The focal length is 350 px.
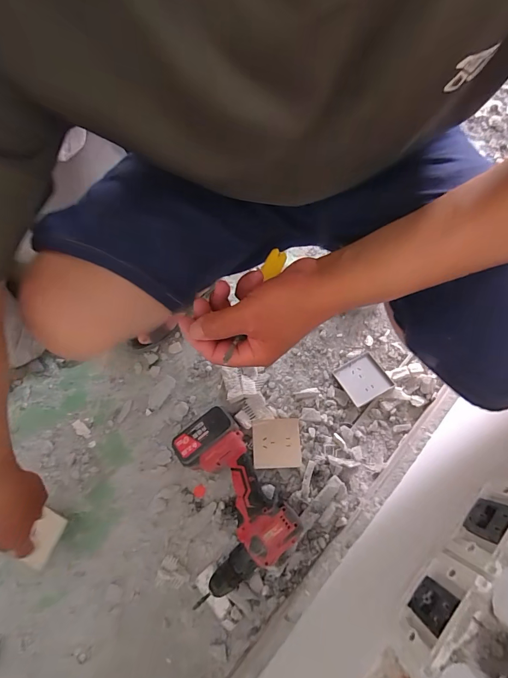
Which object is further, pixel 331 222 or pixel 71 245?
pixel 331 222

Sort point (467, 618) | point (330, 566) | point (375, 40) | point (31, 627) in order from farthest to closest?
point (31, 627) → point (330, 566) → point (467, 618) → point (375, 40)

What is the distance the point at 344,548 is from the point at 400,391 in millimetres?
286

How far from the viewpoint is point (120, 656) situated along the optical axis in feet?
1.87

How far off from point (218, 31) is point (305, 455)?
1.959 feet

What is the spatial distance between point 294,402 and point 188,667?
0.45 m

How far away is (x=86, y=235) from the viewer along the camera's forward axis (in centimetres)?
31.1

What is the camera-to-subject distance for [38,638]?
58.2 cm

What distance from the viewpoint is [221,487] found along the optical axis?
2.116 feet

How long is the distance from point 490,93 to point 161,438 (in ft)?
2.15

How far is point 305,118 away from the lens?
243 millimetres

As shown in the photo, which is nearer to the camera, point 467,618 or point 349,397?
point 467,618

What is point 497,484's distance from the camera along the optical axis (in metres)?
0.34

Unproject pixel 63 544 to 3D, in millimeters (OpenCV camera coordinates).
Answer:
(-334, 360, 612)

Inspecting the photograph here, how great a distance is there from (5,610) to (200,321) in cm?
67.8

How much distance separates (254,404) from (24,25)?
22.76 inches

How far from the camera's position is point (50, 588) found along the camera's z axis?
60.8 centimetres

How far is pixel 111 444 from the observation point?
0.68m

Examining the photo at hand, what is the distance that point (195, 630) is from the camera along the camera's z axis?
1.863ft

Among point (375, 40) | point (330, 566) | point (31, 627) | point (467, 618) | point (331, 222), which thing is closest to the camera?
point (375, 40)

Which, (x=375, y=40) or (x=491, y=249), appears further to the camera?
(x=491, y=249)

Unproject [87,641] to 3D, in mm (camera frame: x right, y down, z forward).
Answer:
(-276, 498, 576)

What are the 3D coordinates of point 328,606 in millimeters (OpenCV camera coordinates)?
(106, 378, 494)
